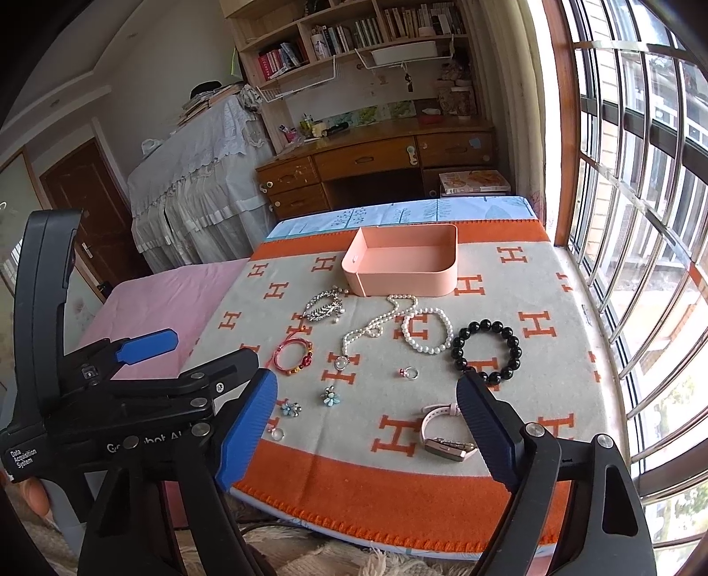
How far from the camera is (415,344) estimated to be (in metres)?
0.339

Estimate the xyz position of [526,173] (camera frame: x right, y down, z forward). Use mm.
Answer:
(483, -389, 632)

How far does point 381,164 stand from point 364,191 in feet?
1.048

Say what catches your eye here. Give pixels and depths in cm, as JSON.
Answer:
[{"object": "pink-strapped watch", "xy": [443, 432], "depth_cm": 25.5}]

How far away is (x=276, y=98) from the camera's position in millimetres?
1138

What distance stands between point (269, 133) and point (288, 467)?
1677 millimetres

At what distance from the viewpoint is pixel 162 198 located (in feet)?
4.766

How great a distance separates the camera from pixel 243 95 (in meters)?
1.074

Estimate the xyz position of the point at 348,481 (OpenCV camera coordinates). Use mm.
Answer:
(-16, 188, 242)

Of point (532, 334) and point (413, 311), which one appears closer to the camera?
point (532, 334)

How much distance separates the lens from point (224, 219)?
4.611 feet

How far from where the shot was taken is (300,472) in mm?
259

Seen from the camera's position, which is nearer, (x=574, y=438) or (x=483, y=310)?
(x=574, y=438)

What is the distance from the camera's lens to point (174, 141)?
128.4 cm

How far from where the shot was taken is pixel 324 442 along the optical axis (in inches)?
11.04

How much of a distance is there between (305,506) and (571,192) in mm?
1133

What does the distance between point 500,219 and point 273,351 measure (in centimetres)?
49.4

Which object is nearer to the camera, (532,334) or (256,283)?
(532,334)
